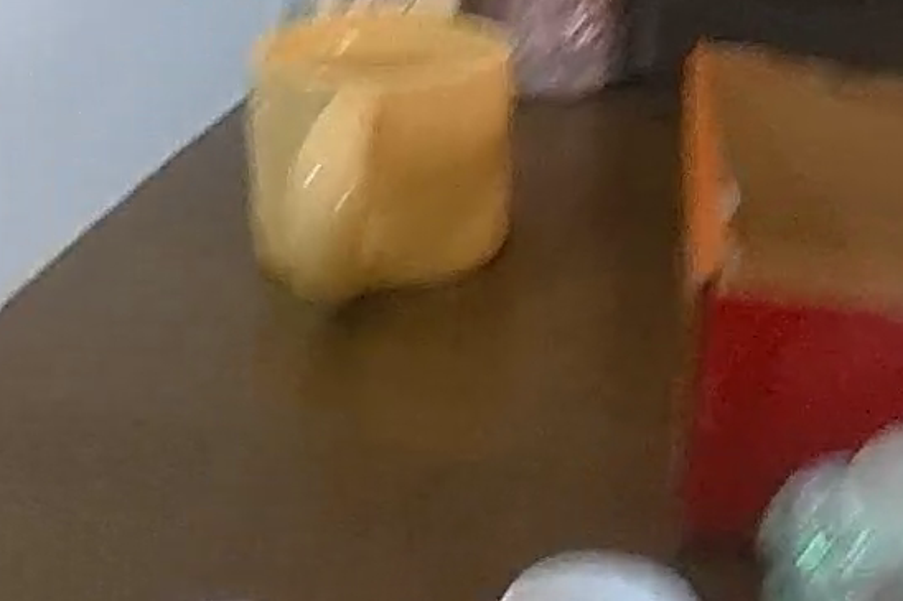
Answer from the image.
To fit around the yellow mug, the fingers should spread 9.3 centimetres.
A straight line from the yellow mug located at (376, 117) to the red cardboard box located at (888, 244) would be 21.7 centimetres long.
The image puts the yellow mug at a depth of 38.8 centimetres.
